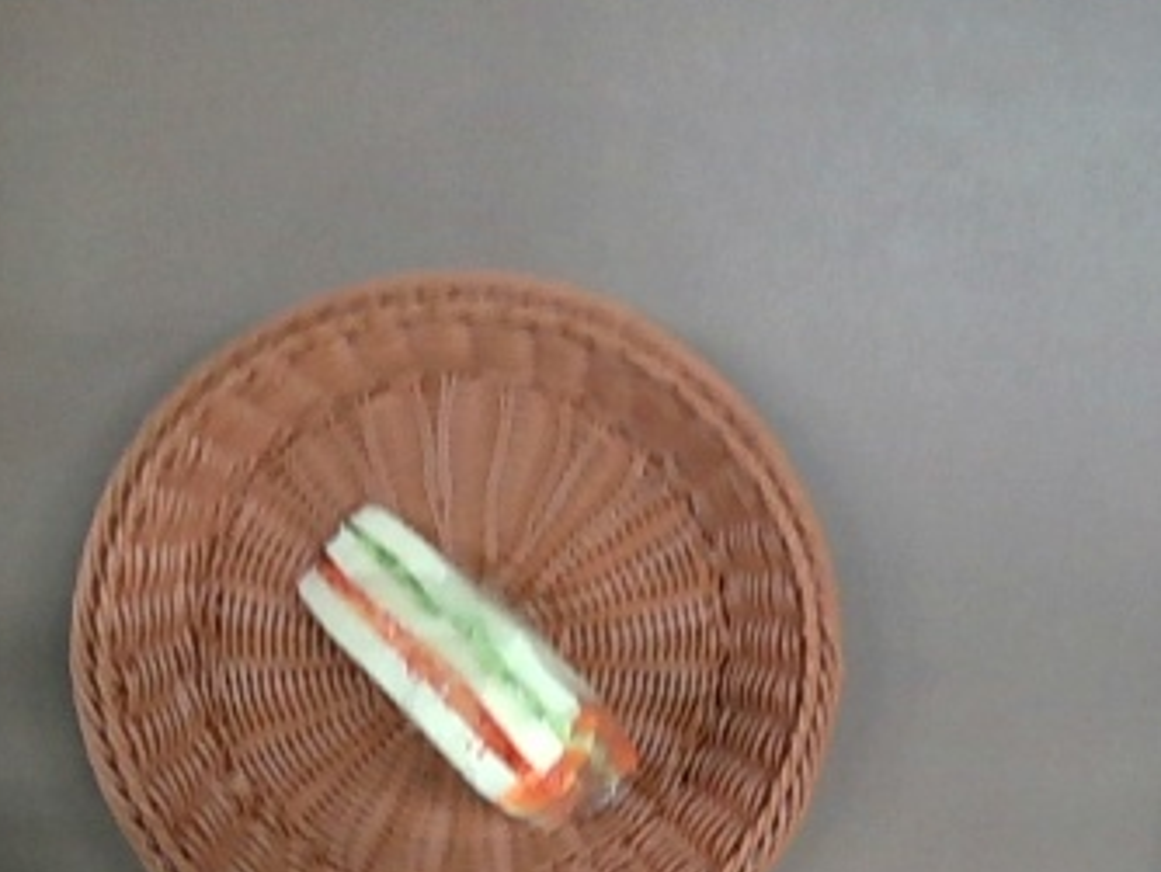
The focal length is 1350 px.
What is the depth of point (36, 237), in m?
0.533
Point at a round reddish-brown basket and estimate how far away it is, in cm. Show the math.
Position in the image: (585, 467)
Edges: (74, 646), (839, 646)
Apparent size = 839 − 74 = 765 px
Physical size ≈ 29.2 cm
Distance = focal length × physical size / apparent size = 1350 × 29.2 / 765 = 51.5 cm
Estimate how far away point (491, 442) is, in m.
0.542
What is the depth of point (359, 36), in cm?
52.3
